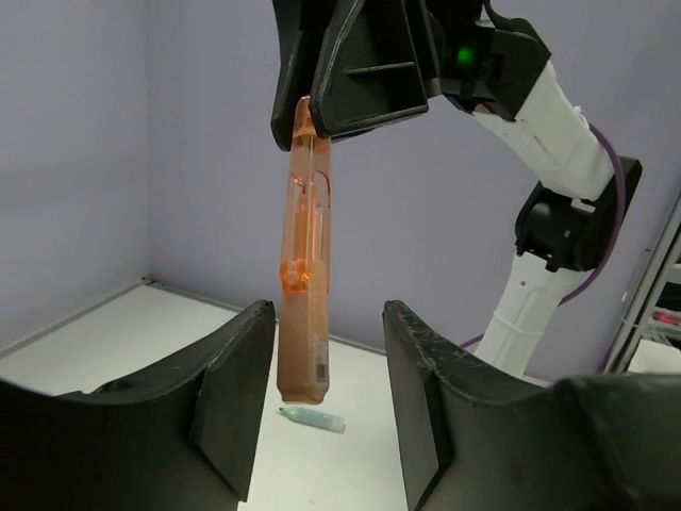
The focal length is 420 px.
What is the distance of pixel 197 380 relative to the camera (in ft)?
0.255

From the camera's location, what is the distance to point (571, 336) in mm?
801

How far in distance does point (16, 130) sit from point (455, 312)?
823 millimetres

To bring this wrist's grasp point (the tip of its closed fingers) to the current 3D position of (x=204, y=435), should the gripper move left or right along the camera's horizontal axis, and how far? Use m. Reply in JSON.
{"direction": "left", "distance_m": 0.021}

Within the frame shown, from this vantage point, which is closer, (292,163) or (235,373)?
(235,373)

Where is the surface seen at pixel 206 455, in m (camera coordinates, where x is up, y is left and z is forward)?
(-0.038, 0.027, 0.080)

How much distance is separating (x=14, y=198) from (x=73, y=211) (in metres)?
0.117

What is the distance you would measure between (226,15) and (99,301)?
63.3 cm

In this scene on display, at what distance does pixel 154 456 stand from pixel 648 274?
84.6 centimetres

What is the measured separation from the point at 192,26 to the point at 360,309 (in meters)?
0.662

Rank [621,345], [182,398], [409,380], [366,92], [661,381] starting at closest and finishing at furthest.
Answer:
[661,381] < [182,398] < [409,380] < [366,92] < [621,345]

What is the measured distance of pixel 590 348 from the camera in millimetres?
798

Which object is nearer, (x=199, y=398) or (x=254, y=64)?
(x=199, y=398)

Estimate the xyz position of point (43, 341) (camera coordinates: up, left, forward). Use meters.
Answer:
(-0.139, 0.524, 0.718)

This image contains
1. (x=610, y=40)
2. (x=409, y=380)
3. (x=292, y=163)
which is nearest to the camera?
(x=409, y=380)

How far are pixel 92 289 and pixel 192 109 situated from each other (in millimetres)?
430

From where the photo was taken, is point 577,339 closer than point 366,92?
No

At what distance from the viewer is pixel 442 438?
0.211 feet

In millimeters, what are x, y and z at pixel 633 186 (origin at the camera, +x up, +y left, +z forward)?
(79, -308, 437)

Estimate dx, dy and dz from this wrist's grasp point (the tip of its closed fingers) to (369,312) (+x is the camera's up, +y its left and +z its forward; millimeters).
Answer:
(-93, -62, 748)

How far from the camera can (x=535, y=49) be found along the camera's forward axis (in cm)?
29.7

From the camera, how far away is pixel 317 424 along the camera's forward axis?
0.642 metres

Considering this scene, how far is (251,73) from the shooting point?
31.70 inches

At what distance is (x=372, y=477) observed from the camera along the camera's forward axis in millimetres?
572

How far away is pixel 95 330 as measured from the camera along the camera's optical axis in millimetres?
771

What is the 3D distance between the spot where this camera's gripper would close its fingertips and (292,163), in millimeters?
54

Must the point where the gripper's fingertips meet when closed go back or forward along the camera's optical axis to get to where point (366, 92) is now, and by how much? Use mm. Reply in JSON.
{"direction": "forward", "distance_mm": 30}
